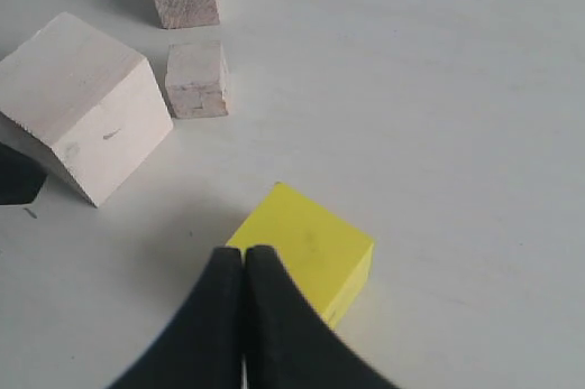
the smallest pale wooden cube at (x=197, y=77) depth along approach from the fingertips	27.0cm
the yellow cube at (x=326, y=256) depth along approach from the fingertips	13.5cm
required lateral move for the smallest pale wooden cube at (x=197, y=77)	left
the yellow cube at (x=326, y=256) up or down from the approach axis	down
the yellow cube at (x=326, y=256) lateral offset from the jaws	right by 4.5cm
